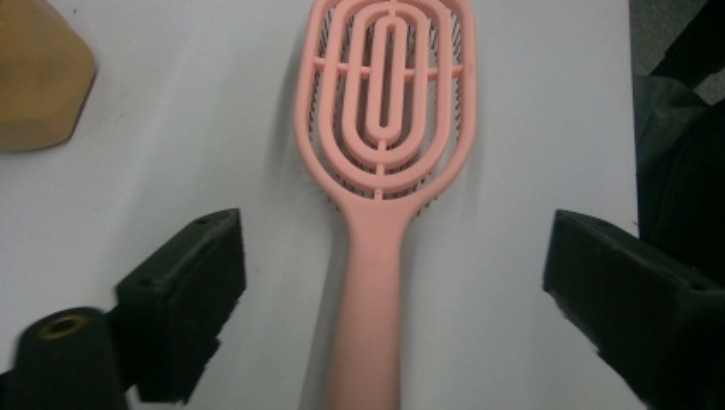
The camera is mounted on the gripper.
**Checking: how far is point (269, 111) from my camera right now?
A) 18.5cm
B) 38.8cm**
A)

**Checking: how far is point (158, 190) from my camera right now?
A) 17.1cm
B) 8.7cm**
A)

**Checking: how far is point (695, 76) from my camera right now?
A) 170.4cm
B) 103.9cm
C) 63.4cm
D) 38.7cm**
D)

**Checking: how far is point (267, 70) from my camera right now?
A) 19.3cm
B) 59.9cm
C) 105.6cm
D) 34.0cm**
A)

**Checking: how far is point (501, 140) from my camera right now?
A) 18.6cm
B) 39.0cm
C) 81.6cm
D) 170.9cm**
A)

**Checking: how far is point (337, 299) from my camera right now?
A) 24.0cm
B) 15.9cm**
B)

